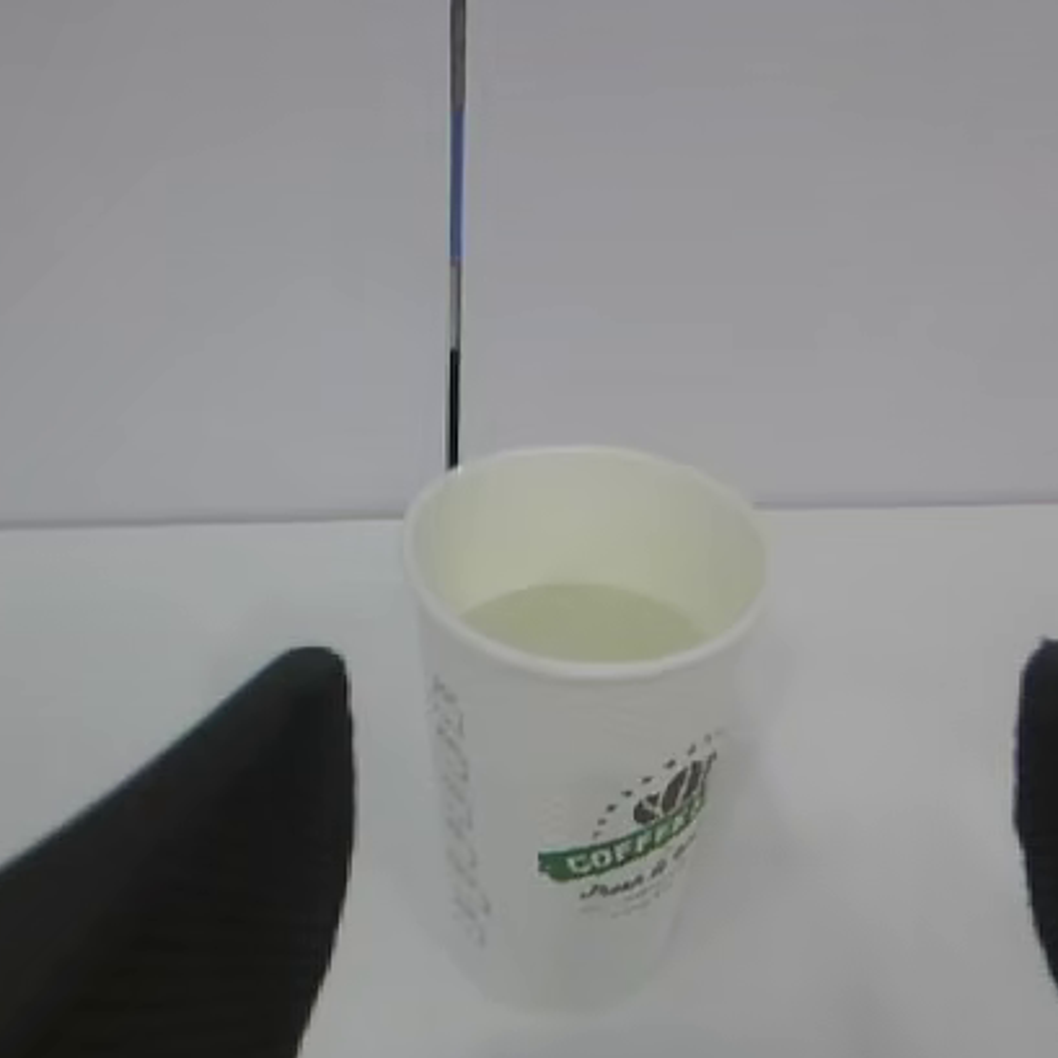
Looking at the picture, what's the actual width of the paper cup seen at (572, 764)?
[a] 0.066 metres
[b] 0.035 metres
a
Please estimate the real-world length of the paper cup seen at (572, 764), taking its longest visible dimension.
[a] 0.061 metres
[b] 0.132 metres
b
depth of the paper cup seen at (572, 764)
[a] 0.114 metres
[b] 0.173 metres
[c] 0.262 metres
c
